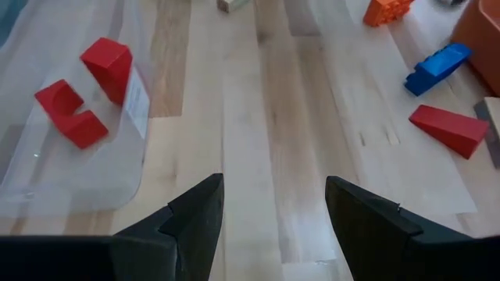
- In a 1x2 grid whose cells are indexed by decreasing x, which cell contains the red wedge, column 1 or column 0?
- column 0
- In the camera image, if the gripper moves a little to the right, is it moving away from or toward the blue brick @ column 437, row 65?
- toward
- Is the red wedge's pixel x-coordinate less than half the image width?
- no
